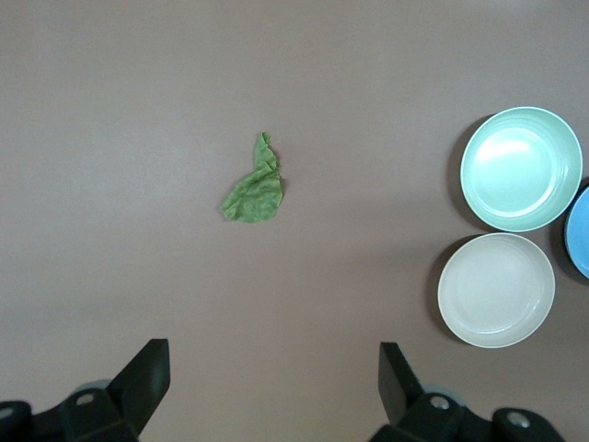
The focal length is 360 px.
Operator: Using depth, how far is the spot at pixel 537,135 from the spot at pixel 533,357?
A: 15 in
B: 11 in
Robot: A
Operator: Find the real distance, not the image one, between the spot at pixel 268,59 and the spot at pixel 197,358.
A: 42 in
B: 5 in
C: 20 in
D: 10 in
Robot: C
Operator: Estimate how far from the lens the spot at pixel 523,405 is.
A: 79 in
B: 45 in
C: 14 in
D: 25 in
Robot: D
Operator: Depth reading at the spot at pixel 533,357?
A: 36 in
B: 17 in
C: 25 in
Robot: C
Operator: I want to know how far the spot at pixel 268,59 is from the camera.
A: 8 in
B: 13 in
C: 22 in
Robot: C
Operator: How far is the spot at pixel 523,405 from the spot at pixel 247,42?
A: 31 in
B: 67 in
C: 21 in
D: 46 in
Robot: A
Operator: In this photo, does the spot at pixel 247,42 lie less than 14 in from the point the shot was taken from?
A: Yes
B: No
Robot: B
